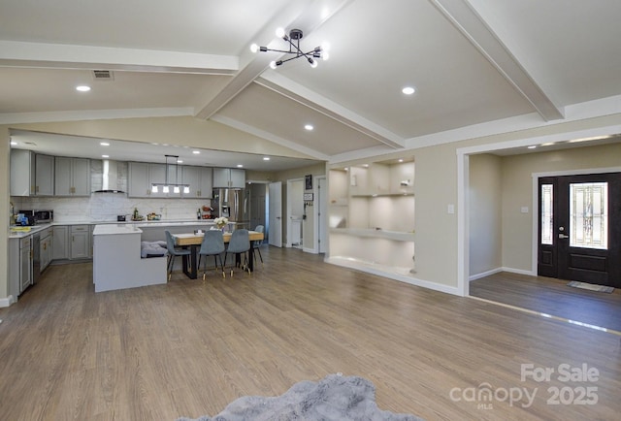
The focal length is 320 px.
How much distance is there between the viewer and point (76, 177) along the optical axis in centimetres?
705

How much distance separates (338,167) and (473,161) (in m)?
2.65

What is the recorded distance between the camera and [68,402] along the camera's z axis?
2115 mm

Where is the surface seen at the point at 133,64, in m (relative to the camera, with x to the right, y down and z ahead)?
(-1.66, -1.37, 2.99)

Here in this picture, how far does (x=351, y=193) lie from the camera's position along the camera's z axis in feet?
22.0

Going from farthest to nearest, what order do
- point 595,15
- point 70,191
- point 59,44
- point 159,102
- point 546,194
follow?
point 70,191
point 546,194
point 159,102
point 59,44
point 595,15

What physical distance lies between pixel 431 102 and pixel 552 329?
2.85 meters

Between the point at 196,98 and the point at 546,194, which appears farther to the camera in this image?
the point at 546,194

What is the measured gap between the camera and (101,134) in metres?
4.59

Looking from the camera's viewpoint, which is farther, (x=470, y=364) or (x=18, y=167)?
(x=18, y=167)

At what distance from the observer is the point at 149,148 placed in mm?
5938

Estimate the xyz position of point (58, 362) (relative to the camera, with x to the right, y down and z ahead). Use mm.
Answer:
(-2069, 1248, 2625)

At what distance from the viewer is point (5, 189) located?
399 centimetres

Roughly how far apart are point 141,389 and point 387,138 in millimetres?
4482

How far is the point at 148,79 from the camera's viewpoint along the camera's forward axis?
3633 mm

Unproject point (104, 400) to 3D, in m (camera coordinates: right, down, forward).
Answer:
(-1.38, 1.27, 2.14)

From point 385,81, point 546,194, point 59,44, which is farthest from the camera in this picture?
point 546,194

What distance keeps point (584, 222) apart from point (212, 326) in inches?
242

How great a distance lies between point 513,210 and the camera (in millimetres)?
6180

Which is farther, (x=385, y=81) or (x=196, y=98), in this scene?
(x=196, y=98)

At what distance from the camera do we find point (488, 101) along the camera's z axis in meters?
3.72

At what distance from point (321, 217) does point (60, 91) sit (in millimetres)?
6048

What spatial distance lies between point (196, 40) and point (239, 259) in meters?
4.45
